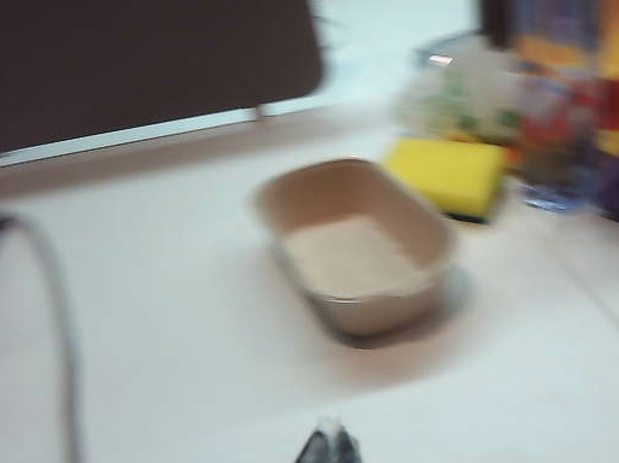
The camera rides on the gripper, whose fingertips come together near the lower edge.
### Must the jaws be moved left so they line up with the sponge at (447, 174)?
No.

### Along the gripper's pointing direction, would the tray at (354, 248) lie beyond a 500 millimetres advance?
No.

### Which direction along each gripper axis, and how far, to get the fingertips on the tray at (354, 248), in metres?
left: 0.017, then down: 0.162, then forward: 0.303

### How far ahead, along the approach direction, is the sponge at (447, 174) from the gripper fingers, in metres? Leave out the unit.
0.351

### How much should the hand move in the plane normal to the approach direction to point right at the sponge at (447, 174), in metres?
right: 0.059, then down: 0.118

